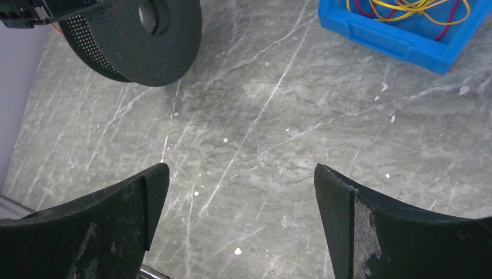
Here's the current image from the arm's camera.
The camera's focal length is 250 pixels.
Would you disagree or agree with calling it a mistake to say the black perforated spool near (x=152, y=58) is right of the gripper from the camera's view? Answer: agree
In a selfie-style mirrored version of this photo, is the black perforated spool on the right side? Answer: yes
Suppose the picture is rotated 270 degrees clockwise. Is the blue bin near (x=402, y=39) then in the bottom or top half? Answer: top
If air were blown at the blue bin near (x=402, y=39) from the photo's middle outward, which way would the blue bin near (x=402, y=39) be pushed, left or right? Answer: right
